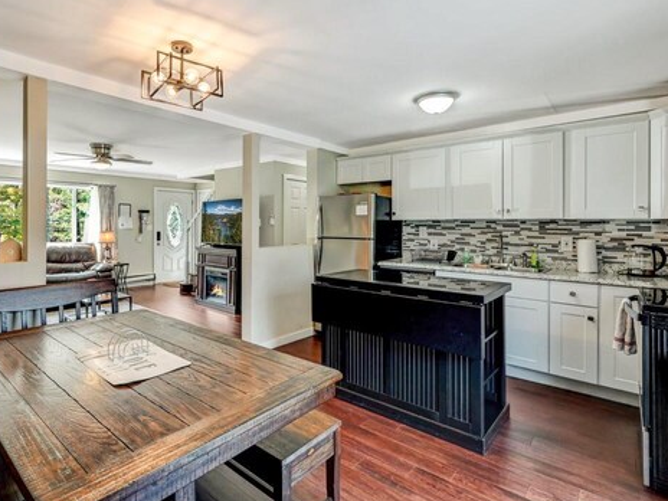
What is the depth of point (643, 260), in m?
3.309
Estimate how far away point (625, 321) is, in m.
2.381
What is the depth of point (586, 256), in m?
3.434
